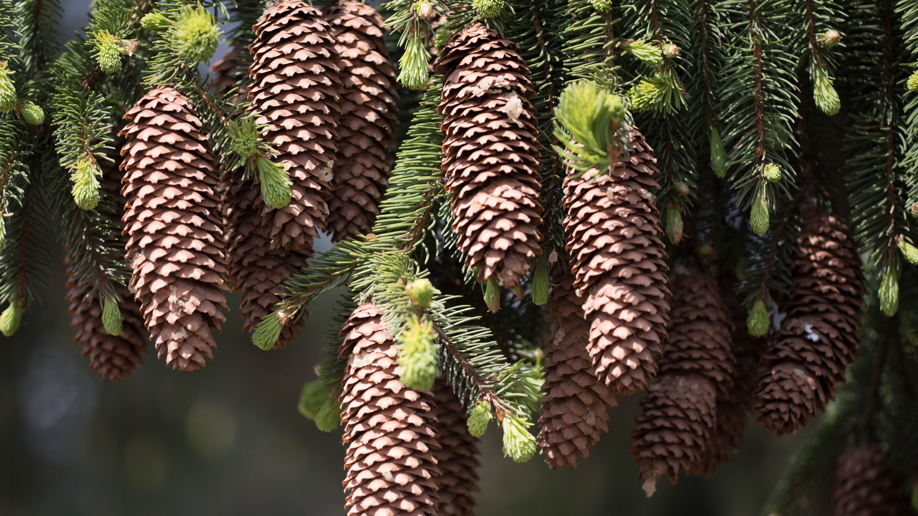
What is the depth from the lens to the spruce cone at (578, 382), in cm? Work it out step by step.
Edge pixels: (569, 273), (553, 468)
Physical size parallel to the image plane ≈ 8.6 cm
Size in the image = √((569 − 553)² + (468 − 273)²) = 196 px
Focal length ≈ 5260 px
Distance from the camera = focal length × physical size / size in the image = 5260 × 8.6 / 196 = 230.8 cm
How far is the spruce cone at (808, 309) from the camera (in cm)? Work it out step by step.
Edge pixels: (840, 218), (782, 434)
Physical size parallel to the image plane ≈ 10.0 cm
Size in the image = √((840 − 782)² + (434 − 218)²) = 224 px
Distance from the camera = focal length × physical size / size in the image = 5260 × 10.0 / 224 = 234.8 cm
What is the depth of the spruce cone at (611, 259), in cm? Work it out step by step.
Edge pixels: (622, 130), (651, 378)
Physical size parallel to the image plane ≈ 10.8 cm
Size in the image = √((651 − 622)² + (378 − 130)²) = 250 px
Distance from the camera = focal length × physical size / size in the image = 5260 × 10.8 / 250 = 227.2 cm
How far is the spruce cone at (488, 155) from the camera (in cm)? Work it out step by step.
Edge pixels: (482, 24), (501, 285)
Physical size parallel to the image plane ≈ 11.4 cm
Size in the image = √((501 − 482)² + (285 − 24)²) = 262 px
Distance from the camera = focal length × physical size / size in the image = 5260 × 11.4 / 262 = 228.9 cm
